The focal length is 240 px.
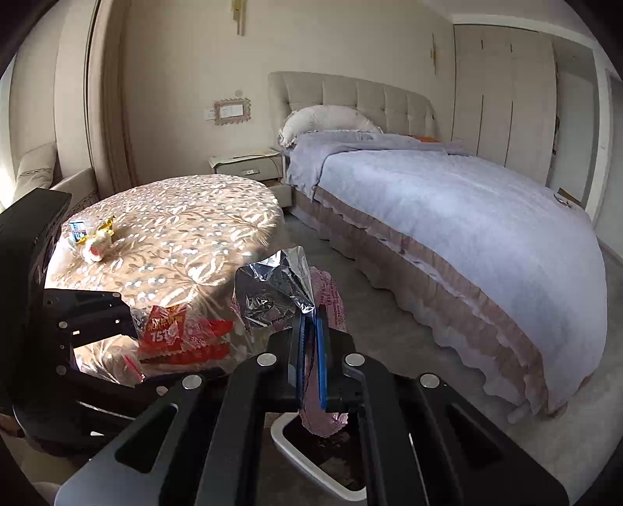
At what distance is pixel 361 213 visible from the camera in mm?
970

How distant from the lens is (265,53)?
1.290 m

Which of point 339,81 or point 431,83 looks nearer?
point 339,81

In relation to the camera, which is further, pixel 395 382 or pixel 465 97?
pixel 465 97

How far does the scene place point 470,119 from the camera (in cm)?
225.8

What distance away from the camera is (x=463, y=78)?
2044mm

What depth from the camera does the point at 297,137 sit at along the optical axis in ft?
4.689

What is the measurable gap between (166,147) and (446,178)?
171.8 cm

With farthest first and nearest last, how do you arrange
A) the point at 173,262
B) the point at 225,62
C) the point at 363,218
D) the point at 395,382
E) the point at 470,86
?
the point at 470,86
the point at 225,62
the point at 363,218
the point at 173,262
the point at 395,382

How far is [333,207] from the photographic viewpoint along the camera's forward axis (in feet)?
3.784

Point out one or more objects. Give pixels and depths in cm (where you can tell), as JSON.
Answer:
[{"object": "round table", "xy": [183, 230], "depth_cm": 35.9}, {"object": "bed", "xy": [447, 202], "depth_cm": 62.7}, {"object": "small blue box", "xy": [78, 226]}, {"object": "white-rimmed trash bin", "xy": [311, 459]}]

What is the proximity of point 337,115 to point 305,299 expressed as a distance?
70.56 inches

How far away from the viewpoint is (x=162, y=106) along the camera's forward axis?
1.172 m

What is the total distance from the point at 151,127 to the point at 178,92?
1.003ft

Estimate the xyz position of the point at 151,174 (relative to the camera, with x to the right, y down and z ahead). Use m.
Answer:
(-1.150, -0.590, 1.378)

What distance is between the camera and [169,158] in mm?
1402

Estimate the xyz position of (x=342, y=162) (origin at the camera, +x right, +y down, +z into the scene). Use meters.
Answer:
(0.148, -0.434, 1.047)

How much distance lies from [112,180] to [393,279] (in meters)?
1.484
